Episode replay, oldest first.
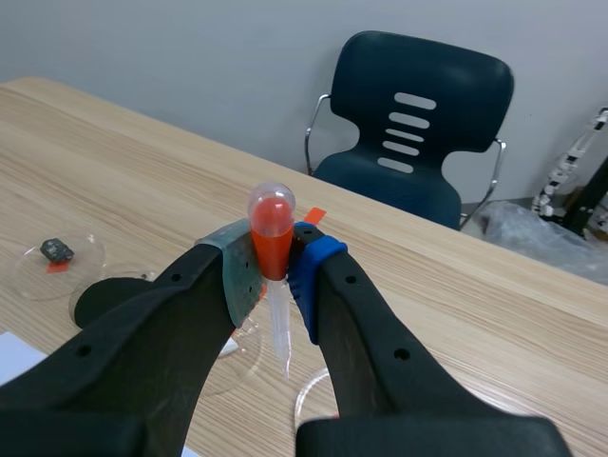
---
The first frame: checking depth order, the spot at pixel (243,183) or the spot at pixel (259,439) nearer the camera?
The spot at pixel (259,439).
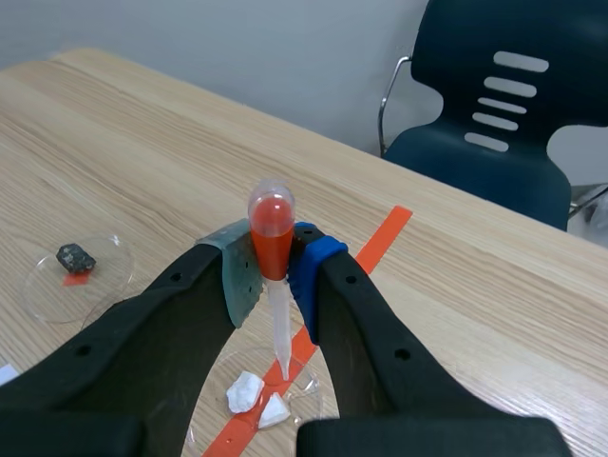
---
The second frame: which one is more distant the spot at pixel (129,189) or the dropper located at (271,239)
The spot at pixel (129,189).
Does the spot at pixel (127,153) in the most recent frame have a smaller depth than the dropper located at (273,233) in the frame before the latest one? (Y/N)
N.
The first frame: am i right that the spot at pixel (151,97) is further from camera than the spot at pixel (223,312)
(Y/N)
Y.
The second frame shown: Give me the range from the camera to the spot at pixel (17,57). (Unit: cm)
99.4 cm.
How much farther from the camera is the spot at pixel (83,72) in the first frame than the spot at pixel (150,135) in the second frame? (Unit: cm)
54.3 cm.
